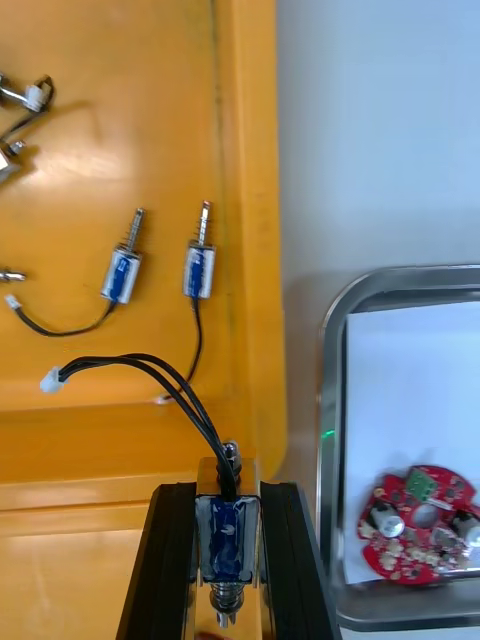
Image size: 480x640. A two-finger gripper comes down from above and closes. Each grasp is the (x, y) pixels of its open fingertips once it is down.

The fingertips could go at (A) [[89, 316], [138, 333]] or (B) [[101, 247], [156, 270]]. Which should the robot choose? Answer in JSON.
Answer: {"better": "B", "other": "slips"}

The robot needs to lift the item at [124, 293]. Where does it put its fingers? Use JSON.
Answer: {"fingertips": [[93, 262], [156, 284]]}

